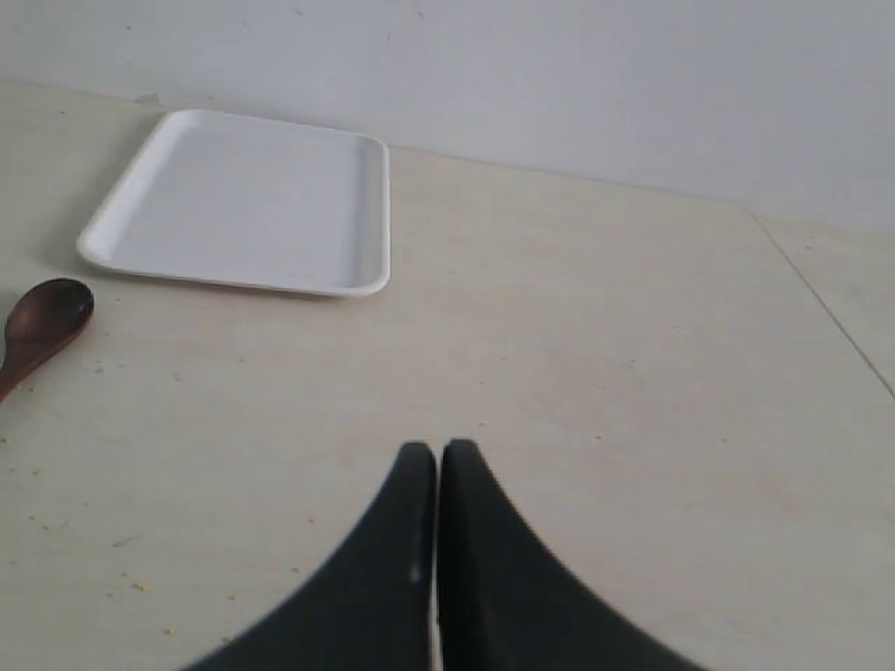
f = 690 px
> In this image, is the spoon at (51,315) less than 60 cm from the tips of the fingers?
Yes
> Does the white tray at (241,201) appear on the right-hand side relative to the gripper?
No
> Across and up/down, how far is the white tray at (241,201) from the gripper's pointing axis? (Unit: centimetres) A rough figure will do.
left by 15, down by 4
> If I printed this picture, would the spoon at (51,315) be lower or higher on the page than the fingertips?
Higher
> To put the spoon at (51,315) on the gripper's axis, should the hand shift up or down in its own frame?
down
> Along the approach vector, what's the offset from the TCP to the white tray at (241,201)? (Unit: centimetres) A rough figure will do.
42
